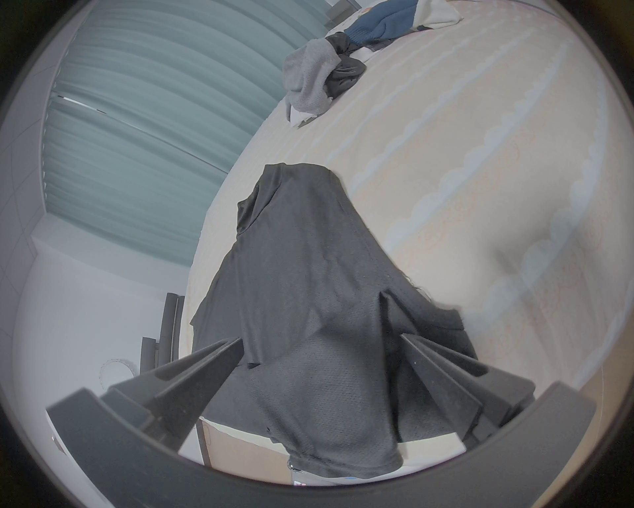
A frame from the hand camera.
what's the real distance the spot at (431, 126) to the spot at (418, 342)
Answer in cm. 18.0
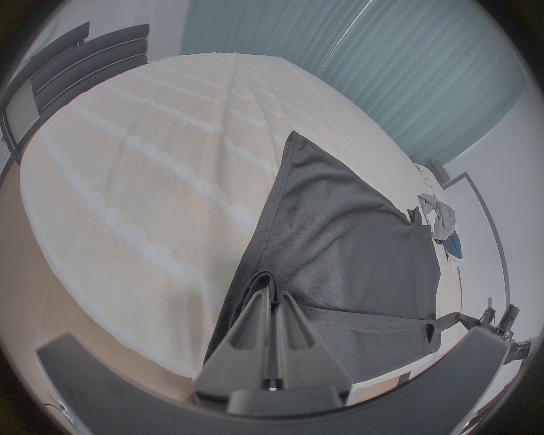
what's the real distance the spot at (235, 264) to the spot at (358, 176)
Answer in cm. 29.6
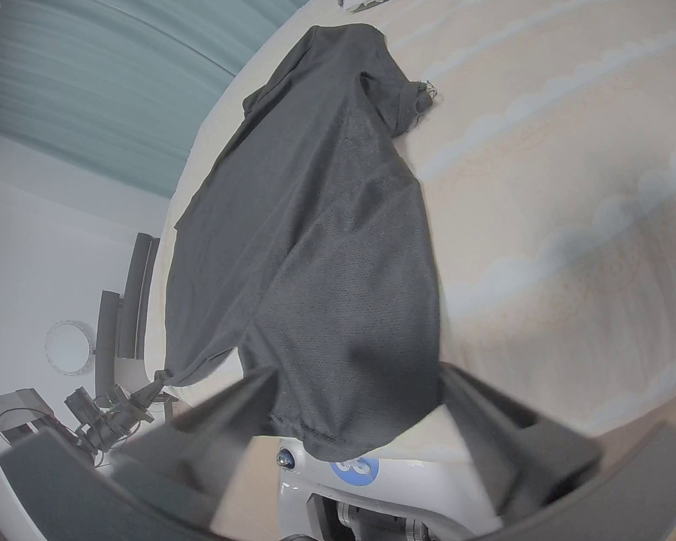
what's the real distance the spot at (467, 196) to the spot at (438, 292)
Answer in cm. 5.1
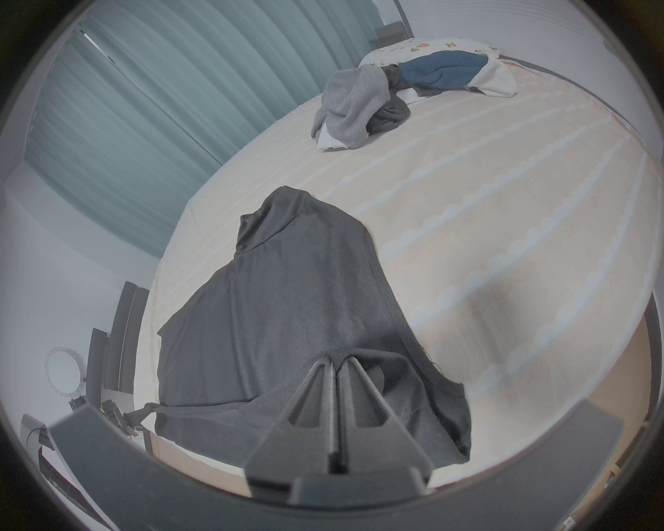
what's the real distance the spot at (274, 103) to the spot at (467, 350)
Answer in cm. 162.6
